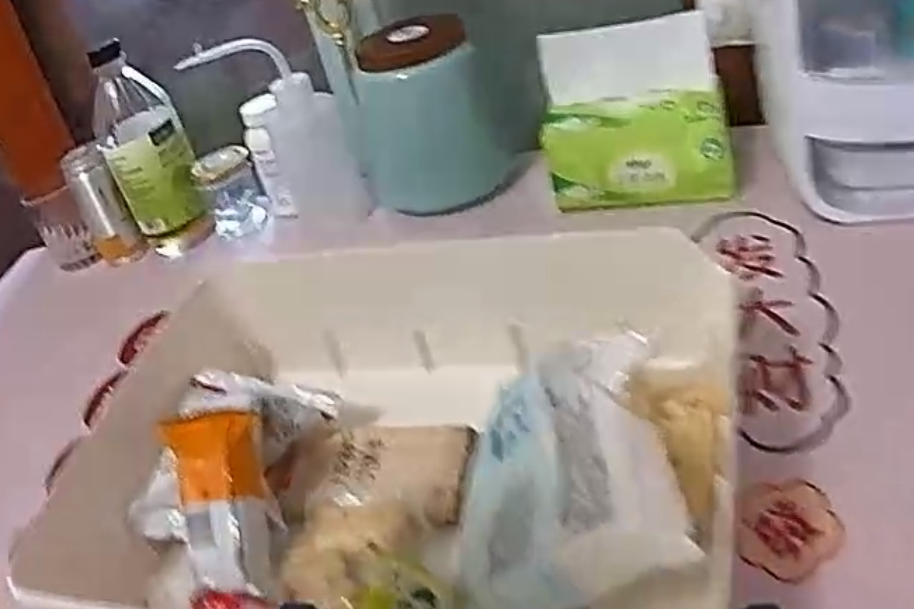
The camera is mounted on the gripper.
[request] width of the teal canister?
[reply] 4.1 in
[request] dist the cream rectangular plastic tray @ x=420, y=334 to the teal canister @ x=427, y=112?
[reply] 7.9 in
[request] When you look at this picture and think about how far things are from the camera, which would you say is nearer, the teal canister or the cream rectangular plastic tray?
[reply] the cream rectangular plastic tray
